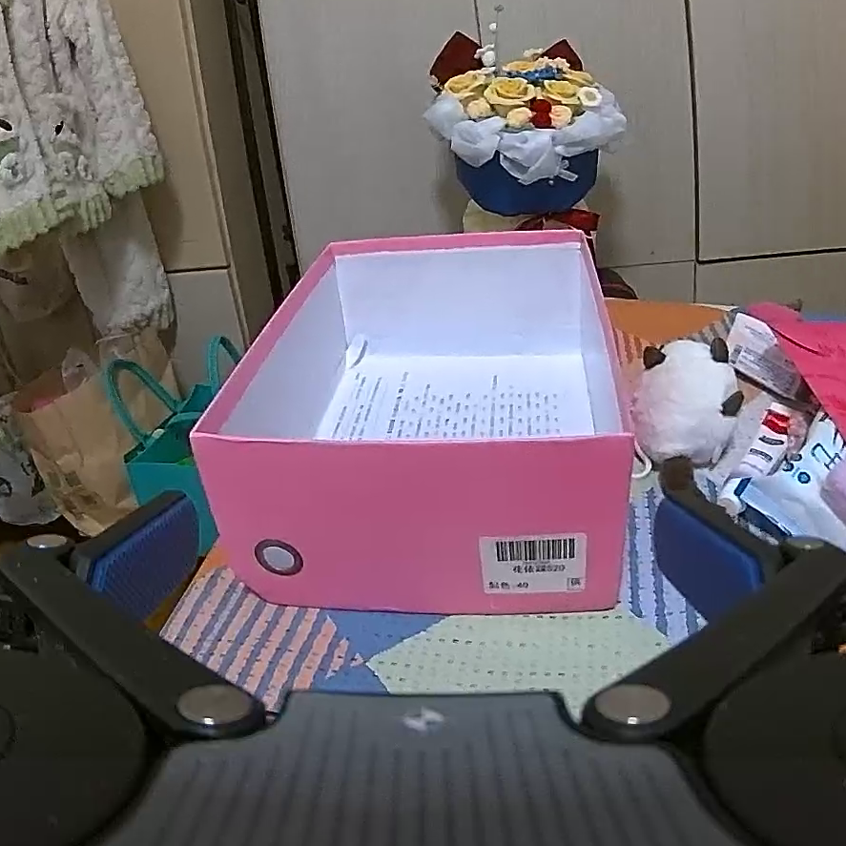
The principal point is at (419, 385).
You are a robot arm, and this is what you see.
Query: Provide the 3D position vector of the red packet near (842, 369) in the camera's frame, axes x forward, y right, z up, in millimetres.
Result: [428, 293, -26]
Query: Could you estimate the x, y, z coordinates of the tag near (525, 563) relative to the camera? I'd like them in millimetres, and the axes are x forward, y right, z up.
Result: [323, 51, -110]
Query: I need the 3D location of the paper flower bouquet in the camera's coordinate frame (x forward, y right, z up). What is it in millimetres?
Result: [878, 145, 265]
